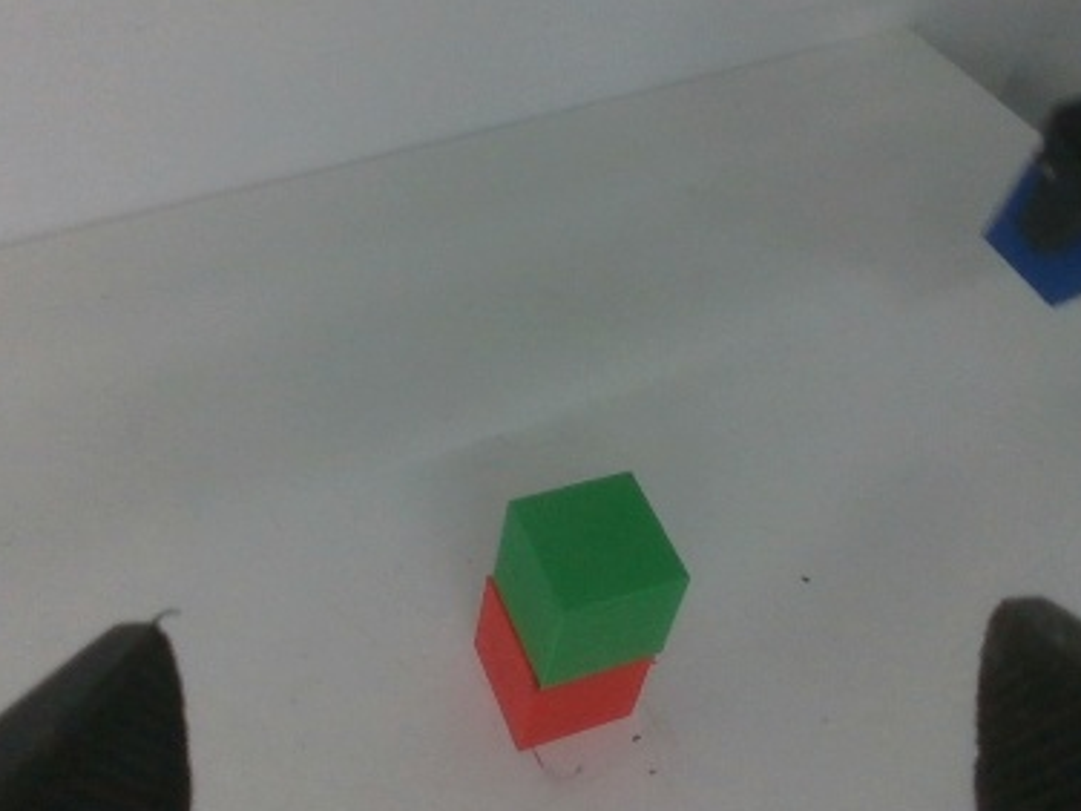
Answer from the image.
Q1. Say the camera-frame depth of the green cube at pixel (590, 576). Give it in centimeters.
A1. 45.1 cm

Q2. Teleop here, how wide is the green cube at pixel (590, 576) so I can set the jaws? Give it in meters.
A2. 0.068 m

